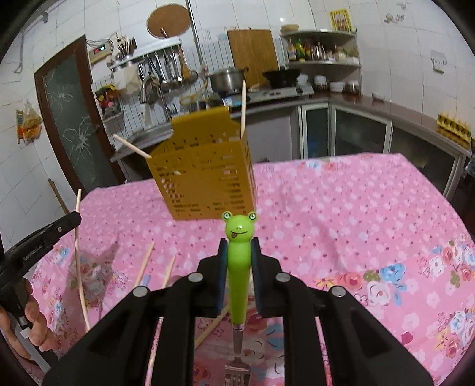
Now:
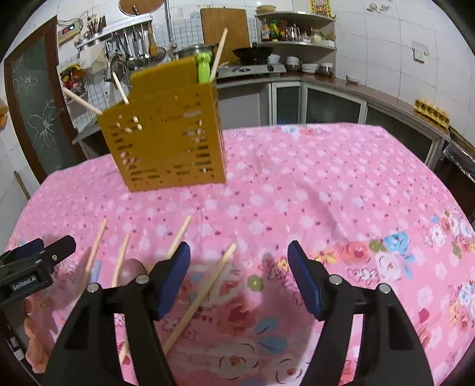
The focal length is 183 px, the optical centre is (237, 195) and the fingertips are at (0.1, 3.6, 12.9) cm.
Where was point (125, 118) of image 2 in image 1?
[171, 163]
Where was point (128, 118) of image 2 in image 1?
[173, 163]
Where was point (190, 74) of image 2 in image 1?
[223, 123]
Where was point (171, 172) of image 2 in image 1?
[210, 207]
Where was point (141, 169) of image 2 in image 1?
[185, 203]
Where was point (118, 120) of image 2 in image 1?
[165, 164]
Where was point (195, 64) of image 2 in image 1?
[228, 115]
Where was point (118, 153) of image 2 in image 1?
[165, 189]
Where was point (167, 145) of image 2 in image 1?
[207, 187]
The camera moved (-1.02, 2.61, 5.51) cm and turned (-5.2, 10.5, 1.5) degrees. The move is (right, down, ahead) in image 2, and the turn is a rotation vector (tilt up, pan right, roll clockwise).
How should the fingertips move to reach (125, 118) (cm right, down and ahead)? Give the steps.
Same point in image 1: (171, 163)
Lens distortion: too large to triangulate
Depth by eye ~ 17.3 cm
Right of the camera ~ -13.4 cm
Down from the camera ~ -9.1 cm
Offset = (right, down, depth) - fingertips = (-13.4, -9.1, 17.3) - (0.1, 3.6, 12.9) = (-13.5, -12.7, 4.4) cm
Would the fingertips close on that exact spot? no
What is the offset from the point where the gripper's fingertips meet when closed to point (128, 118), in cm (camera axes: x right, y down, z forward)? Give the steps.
Same point in image 1: (173, 163)
Lens distortion: too large to triangulate
Depth by eye ~ 17.4 cm
Right of the camera ~ -13.0 cm
Down from the camera ~ -9.1 cm
Offset = (right, down, depth) - fingertips = (-13.0, -9.1, 17.4) - (0.1, 3.6, 12.9) = (-13.1, -12.7, 4.5) cm
Would the fingertips close on that exact spot? no
